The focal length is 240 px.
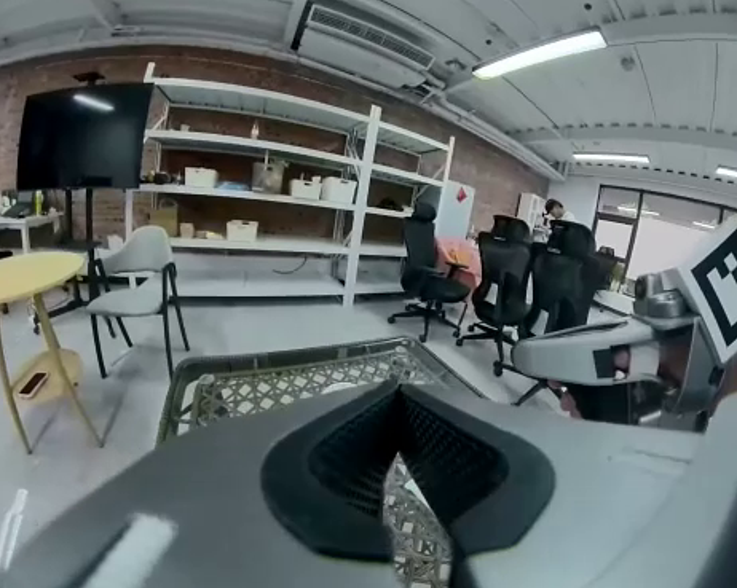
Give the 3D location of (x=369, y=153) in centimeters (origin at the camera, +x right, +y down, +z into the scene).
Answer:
(-1.2, -128.8, 199.8)

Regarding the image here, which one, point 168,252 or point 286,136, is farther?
point 286,136

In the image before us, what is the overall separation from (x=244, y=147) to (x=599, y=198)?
628.3cm

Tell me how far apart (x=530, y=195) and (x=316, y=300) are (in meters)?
4.262

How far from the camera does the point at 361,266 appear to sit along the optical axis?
3123mm

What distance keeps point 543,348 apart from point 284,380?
0.499 metres

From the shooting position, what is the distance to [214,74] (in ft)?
5.375

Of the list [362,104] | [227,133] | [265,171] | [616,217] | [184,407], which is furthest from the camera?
[616,217]

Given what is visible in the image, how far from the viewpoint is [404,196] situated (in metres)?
2.944

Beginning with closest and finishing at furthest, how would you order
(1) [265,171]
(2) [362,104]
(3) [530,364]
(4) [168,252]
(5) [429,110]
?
(3) [530,364], (4) [168,252], (1) [265,171], (2) [362,104], (5) [429,110]

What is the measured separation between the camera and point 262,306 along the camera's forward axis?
2207mm

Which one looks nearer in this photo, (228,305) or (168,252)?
(168,252)

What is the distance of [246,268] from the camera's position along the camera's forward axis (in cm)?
255.5

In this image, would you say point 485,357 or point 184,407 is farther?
point 485,357

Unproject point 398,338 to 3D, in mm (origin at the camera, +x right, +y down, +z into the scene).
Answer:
(87, 135, 716)

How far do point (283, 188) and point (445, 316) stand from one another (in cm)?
222.7

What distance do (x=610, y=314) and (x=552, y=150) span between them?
3449mm

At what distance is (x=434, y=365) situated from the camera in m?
0.619

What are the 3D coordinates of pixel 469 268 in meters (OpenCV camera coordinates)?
(1.017, -0.247, 2.283)

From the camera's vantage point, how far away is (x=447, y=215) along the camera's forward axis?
8.690ft

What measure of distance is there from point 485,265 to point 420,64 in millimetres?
2089

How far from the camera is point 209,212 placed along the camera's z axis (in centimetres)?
217.9

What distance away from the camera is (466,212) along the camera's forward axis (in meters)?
2.750
